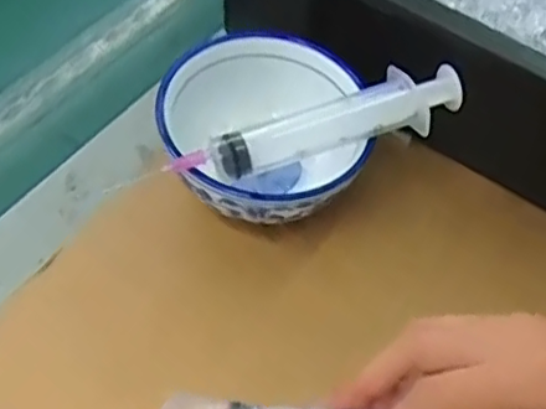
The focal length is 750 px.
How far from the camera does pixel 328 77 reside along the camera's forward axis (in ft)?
1.23

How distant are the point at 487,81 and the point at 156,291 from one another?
0.18m

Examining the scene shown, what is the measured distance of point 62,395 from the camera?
0.32m

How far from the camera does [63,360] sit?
0.33 metres

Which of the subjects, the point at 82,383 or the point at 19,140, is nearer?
the point at 82,383

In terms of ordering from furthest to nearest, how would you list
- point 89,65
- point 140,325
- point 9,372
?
1. point 89,65
2. point 140,325
3. point 9,372

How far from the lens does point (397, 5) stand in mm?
345

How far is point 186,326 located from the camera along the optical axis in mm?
355

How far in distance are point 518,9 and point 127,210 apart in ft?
0.70

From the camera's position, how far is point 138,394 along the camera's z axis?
1.099 feet

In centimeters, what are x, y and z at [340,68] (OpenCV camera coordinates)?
(3.3, -6.6, 36.9)

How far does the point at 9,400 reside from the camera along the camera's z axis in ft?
1.01

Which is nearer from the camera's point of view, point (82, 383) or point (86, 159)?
point (82, 383)

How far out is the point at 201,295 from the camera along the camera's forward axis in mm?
361

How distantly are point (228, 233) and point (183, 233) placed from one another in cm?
2.3

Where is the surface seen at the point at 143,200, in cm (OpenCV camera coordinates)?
(-6.1, -0.2, 35.5)

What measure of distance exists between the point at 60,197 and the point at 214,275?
0.287 ft

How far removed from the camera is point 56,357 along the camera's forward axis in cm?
32.4

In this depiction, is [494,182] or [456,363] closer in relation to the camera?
[456,363]

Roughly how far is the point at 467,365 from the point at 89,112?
0.24 meters

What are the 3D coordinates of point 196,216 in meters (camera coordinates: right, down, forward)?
(-0.037, 0.006, 0.363)

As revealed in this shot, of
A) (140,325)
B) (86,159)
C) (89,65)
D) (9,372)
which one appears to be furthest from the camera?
(89,65)

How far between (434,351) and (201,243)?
128 millimetres
